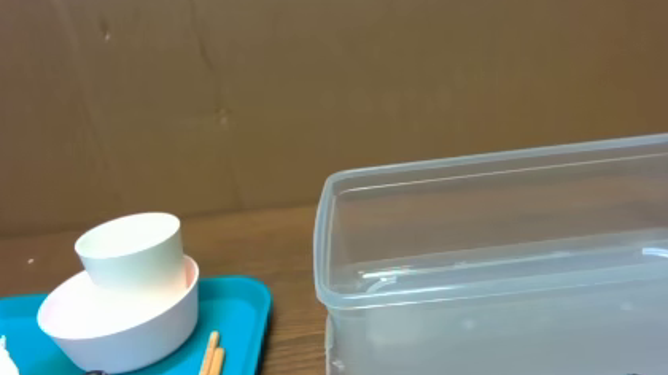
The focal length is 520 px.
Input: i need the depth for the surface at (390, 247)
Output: 45.5 cm
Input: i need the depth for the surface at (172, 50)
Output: 58.3 cm
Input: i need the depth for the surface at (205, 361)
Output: 38.2 cm
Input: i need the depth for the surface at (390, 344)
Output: 27.7 cm
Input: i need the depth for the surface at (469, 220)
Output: 44.2 cm
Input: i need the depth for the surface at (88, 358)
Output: 37.1 cm
